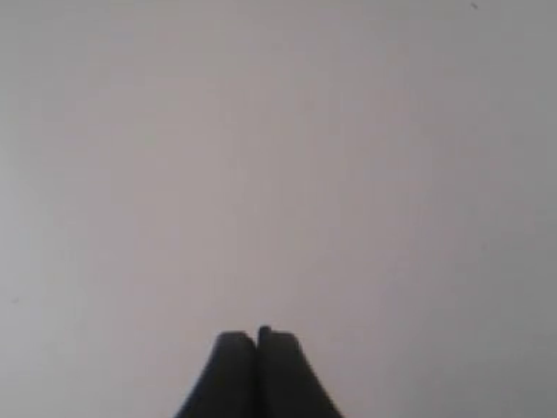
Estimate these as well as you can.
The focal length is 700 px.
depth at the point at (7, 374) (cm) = 25.8
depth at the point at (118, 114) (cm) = 36.1
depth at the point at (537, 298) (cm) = 26.1
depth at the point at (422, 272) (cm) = 27.3
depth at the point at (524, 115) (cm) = 33.0
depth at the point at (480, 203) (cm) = 29.5
